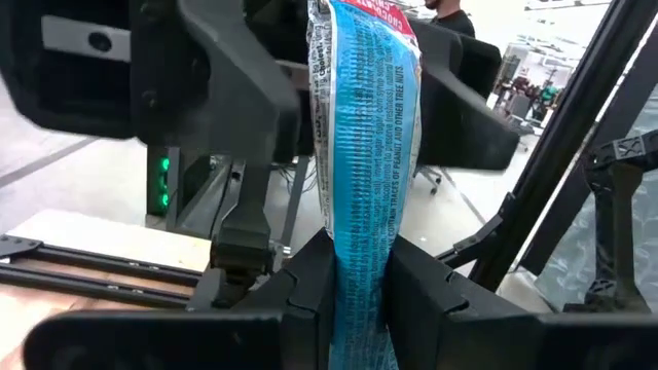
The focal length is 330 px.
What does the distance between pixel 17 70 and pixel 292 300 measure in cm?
11.8

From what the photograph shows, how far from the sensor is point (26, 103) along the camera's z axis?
0.360 ft

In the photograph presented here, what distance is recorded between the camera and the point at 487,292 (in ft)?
0.211

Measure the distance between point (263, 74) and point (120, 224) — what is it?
0.737m

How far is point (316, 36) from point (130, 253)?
660 millimetres

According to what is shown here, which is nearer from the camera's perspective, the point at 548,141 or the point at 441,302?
the point at 441,302

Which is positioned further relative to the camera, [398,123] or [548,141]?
[548,141]

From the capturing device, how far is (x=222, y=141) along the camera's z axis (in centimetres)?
9.4

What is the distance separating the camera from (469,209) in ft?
11.082

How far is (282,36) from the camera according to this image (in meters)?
0.142

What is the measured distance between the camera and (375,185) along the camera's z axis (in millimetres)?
84

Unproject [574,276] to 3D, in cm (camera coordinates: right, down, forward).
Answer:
(179.7, 66.0, 244.1)

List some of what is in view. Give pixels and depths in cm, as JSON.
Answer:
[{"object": "blue bar", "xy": [358, 278], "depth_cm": 8.6}]

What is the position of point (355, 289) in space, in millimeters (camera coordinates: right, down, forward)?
(6, 26, 86)

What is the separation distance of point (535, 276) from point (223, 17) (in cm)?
353.1

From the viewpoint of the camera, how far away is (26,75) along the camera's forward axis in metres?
0.107

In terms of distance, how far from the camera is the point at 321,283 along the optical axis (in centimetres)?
6.9

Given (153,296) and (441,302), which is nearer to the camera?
(441,302)
